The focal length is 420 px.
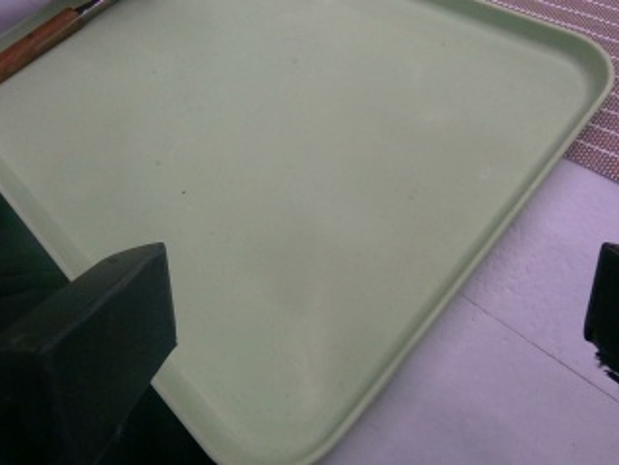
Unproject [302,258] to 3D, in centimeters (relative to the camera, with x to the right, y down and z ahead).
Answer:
(-0.3, 1.2, 20.1)

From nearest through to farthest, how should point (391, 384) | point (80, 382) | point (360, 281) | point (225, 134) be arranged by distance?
point (80, 382) < point (391, 384) < point (360, 281) < point (225, 134)

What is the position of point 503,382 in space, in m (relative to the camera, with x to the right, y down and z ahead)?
(0.076, 0.058, 0.158)

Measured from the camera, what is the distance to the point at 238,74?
0.901 feet

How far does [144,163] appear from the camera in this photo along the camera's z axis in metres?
0.254

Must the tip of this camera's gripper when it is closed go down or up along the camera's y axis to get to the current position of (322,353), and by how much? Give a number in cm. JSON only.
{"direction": "down", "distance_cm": 4.4}

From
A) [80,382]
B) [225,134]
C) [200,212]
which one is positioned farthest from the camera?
[225,134]

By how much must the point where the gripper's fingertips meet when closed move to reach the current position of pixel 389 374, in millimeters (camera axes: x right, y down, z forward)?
(14, 49, 50)

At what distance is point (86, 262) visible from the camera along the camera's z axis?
22.7 centimetres

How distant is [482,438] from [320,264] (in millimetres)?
97

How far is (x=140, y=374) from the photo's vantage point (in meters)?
0.082

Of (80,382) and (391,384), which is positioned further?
(391,384)

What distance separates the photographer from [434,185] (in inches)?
7.98

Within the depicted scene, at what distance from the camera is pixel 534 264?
176mm

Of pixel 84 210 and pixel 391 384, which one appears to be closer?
pixel 391 384

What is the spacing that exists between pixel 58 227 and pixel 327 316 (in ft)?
0.535

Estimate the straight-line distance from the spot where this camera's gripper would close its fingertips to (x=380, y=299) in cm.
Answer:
7.6

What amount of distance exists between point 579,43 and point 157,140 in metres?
0.244

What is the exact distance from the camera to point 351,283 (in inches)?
7.44

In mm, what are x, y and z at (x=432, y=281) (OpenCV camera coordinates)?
(54, 22, 181)

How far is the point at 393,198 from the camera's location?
0.672 feet

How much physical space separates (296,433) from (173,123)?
194 millimetres

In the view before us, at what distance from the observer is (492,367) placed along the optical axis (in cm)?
16.1

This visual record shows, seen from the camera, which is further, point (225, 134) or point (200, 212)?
point (225, 134)

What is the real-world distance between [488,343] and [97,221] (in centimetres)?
20.9

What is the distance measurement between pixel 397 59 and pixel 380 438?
20.5 centimetres

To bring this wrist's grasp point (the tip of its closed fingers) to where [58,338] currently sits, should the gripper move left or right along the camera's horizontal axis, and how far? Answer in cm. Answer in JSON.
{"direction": "left", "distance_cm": 5.2}
